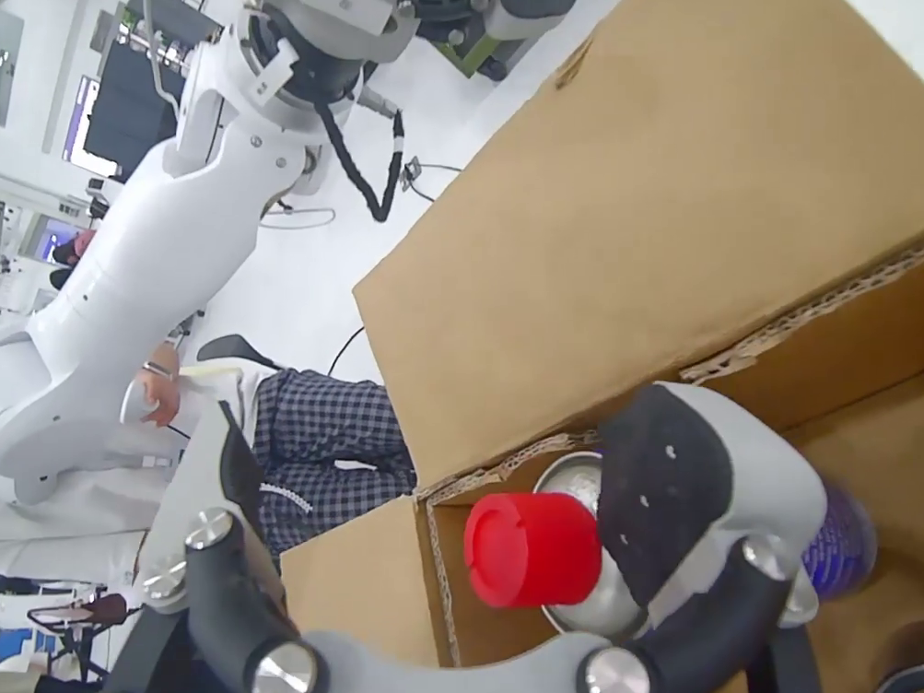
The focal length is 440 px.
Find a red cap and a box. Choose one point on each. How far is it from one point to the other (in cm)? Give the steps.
Red cap: pixel (532, 547), depth: about 11.8 cm
Box: pixel (737, 200), depth: about 12.7 cm
Offset across the image: about 11.7 cm
Depth offset = 12.7 - 11.8 = 0.9 cm
Straight-line distance = sqrt(offset across the image^2 + depth offset^2) = sqrt(11.7^2 + 0.9^2) = 11.7 cm
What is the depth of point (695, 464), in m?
0.082
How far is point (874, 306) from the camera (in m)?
0.119
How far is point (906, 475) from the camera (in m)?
0.198
